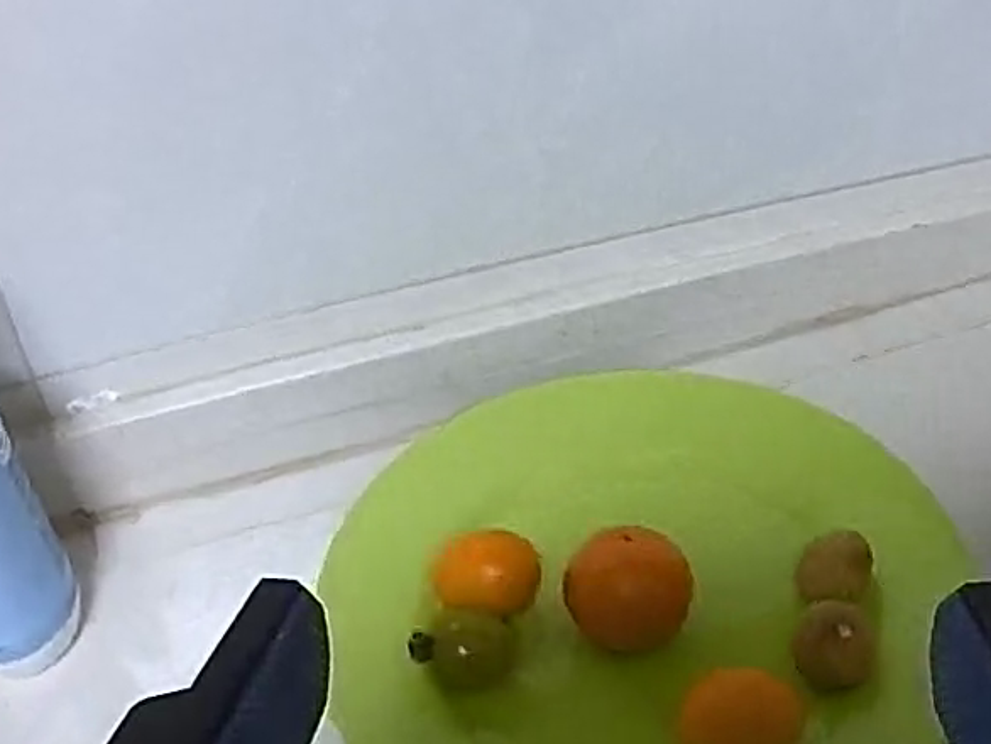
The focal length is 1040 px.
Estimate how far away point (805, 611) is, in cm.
31.3
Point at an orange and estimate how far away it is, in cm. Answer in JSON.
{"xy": [626, 579], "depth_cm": 31.3}
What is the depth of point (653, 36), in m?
0.381
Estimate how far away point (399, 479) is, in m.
0.371
